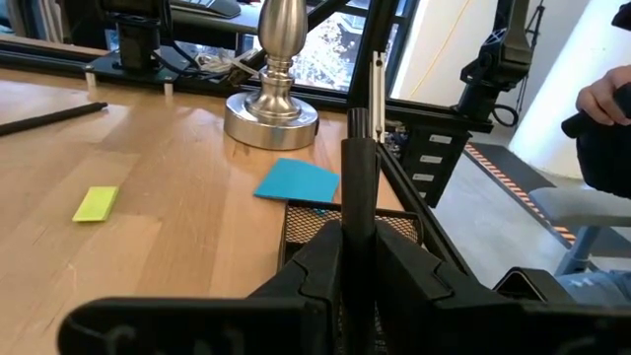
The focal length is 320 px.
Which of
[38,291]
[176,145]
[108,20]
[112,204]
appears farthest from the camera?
[108,20]

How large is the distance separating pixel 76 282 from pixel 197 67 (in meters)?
0.43

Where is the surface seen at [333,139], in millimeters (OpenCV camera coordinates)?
(23, -61, 476)

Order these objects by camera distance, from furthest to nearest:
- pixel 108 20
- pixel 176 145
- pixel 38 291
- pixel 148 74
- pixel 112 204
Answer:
1. pixel 148 74
2. pixel 108 20
3. pixel 176 145
4. pixel 112 204
5. pixel 38 291

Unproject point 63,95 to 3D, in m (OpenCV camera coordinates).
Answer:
(-0.340, -0.114, 0.421)

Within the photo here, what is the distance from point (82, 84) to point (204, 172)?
0.29 meters

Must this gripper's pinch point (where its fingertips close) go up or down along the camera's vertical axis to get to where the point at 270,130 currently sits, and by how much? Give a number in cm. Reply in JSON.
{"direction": "up", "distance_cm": 8.1}

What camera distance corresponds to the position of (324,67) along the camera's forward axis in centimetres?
223.8

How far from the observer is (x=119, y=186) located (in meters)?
0.29

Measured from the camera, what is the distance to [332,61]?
2.21 m

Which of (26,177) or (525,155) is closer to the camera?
(26,177)

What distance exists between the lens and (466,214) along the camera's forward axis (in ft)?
5.68

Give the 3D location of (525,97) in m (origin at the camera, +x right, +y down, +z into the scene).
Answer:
(1.879, -0.758, 2.874)

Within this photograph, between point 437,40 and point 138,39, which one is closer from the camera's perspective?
point 138,39

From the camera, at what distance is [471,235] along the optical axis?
1562mm

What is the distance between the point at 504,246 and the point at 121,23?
170.4cm

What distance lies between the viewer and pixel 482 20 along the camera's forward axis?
7.265 feet

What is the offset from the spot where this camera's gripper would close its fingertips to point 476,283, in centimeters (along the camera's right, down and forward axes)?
(2.3, 0.2, -4.4)

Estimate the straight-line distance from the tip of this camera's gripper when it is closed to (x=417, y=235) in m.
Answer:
0.16

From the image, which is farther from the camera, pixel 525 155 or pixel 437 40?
pixel 525 155

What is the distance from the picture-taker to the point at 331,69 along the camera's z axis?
2238 millimetres

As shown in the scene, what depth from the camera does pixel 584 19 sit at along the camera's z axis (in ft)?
7.35

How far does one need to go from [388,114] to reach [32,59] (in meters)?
0.57

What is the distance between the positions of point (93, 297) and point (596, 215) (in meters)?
0.77

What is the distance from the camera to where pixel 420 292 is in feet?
0.20

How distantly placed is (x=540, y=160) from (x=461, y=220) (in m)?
1.43

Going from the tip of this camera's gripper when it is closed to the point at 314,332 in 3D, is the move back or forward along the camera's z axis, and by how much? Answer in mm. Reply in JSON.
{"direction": "back", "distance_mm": 70}
